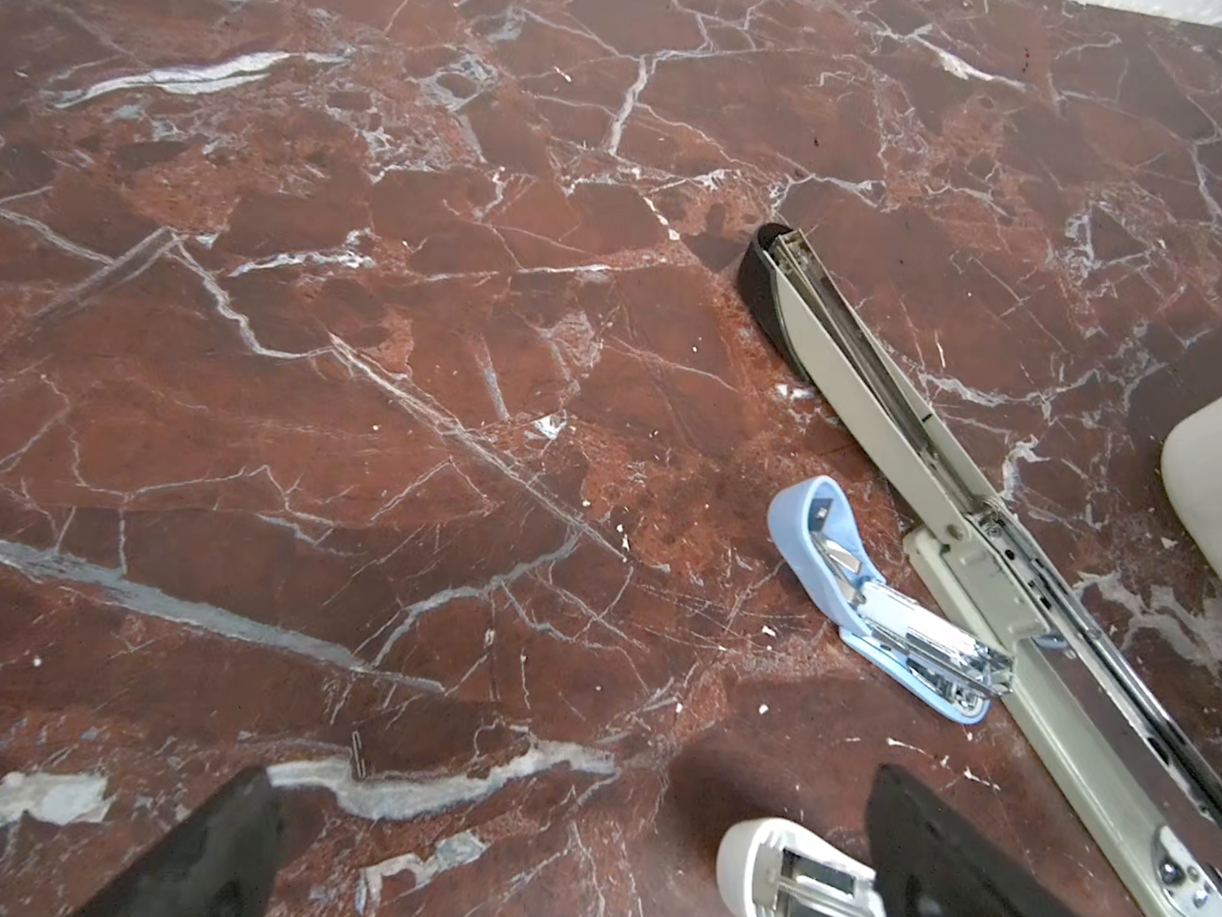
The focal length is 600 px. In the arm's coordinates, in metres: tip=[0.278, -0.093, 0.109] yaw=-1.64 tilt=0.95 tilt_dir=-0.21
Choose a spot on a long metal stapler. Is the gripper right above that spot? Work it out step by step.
Long metal stapler: at (1202, 875)
Going straight down, the gripper lands at: (502, 798)
Error right in the image ≈ 0.233 m
Error up in the image ≈ -0.024 m
Image right, in the arm's axes = (cos(yaw), sin(yaw)) = (cos(-1.64), sin(-1.64)) = (-0.069, -0.998)
Image up, in the arm's axes = (-sin(yaw), cos(yaw)) = (0.998, -0.069)
Move = error right × image right + error up × image up = 0.233 × (-0.069, -0.998) + (-0.024) × (0.998, -0.069) = (-0.040, -0.231) m
Goal = tip + move = (0.278, -0.093) + (-0.040, -0.231) = (0.238, -0.324) m
Distance to move = √((-0.040)² + (-0.231)²) = 0.234 m
Lined up (within 0.02 m)? 0.234 ≥ 0.02, so no
